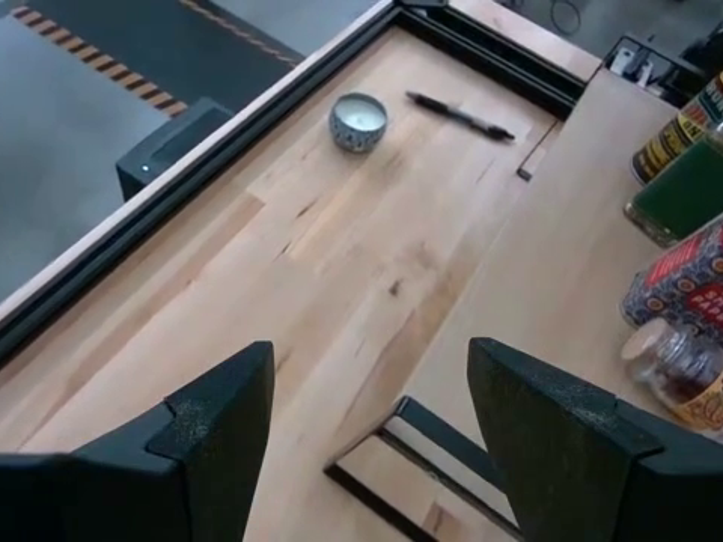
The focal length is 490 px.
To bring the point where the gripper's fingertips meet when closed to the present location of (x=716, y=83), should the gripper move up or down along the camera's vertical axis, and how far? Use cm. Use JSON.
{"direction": "up", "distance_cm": 14.3}

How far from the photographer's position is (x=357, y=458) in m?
0.374

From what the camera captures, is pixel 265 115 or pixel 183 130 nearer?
pixel 265 115

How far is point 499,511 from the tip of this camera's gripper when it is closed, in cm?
17.0

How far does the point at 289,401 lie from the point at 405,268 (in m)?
0.172

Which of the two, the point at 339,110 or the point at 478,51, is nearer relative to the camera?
the point at 339,110

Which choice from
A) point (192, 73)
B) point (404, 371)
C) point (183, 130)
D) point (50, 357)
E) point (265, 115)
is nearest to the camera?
point (50, 357)

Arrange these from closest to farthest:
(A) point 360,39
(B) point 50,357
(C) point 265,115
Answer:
(B) point 50,357 → (C) point 265,115 → (A) point 360,39

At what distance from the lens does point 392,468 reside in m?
0.377

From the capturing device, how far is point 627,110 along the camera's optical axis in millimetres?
437

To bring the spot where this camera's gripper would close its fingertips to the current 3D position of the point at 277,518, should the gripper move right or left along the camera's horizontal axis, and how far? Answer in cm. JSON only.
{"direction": "left", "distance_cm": 6.1}

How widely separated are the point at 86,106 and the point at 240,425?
1.731 meters

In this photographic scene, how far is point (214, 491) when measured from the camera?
66 millimetres

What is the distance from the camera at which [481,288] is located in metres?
0.298

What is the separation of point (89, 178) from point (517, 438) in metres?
1.529

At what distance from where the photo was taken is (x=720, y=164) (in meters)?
0.312

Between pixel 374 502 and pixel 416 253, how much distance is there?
233 mm

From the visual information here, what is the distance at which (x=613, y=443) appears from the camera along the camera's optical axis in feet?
0.206

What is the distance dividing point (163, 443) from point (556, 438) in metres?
0.056

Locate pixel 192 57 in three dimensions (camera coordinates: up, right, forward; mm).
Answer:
(765, -609, 1704)

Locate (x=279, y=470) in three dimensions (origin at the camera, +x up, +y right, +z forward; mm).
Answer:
(-148, -61, 355)

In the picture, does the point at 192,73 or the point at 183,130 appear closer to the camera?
the point at 183,130

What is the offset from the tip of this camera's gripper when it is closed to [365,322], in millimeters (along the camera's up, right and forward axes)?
(-26, 1, 325)

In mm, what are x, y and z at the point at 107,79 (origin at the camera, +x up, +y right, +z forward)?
(642, -848, 1560)

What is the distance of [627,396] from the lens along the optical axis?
28.4 cm

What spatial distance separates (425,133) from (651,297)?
35.0 centimetres

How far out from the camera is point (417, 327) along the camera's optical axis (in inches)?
17.61
